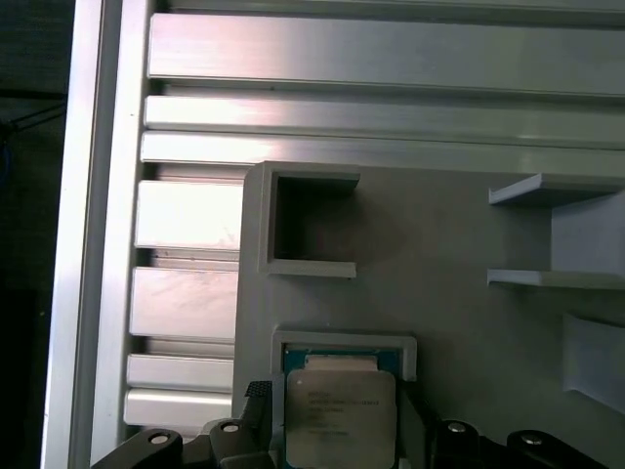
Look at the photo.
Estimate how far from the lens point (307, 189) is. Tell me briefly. About 6.1 inches from the camera.
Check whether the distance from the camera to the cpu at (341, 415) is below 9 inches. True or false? True.
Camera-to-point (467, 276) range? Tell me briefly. About 6.5 inches from the camera.
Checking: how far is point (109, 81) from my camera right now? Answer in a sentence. I'd estimate 7.1 inches.
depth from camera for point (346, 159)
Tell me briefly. Estimated at 6.9 inches.
